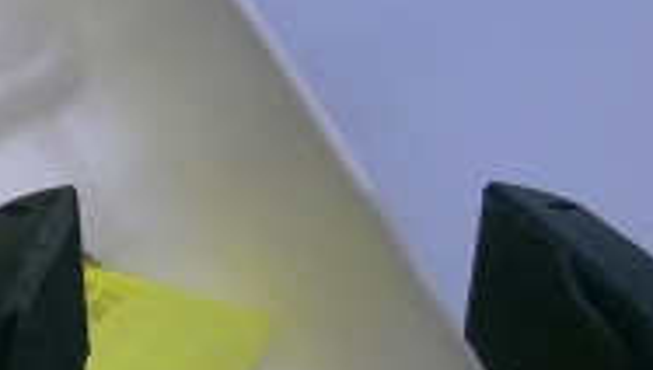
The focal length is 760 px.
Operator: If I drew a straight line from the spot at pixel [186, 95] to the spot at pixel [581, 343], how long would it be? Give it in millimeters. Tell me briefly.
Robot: Roughly 206 mm.
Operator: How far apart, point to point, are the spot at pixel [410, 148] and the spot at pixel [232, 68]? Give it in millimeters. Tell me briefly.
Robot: 71 mm
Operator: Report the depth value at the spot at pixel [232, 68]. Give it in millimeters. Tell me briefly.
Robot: It's about 278 mm away.
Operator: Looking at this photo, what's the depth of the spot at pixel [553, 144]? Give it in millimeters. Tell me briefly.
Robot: Depth: 298 mm.
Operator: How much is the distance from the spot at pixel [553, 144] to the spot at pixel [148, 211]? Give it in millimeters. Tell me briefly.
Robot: Roughly 152 mm in a straight line.
